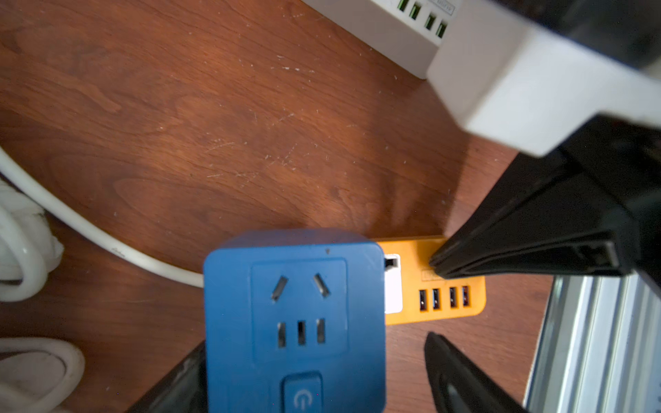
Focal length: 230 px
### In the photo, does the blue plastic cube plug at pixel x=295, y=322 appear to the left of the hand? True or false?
True.

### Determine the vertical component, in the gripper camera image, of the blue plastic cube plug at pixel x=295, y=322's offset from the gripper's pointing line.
Up: 0.8 inches.

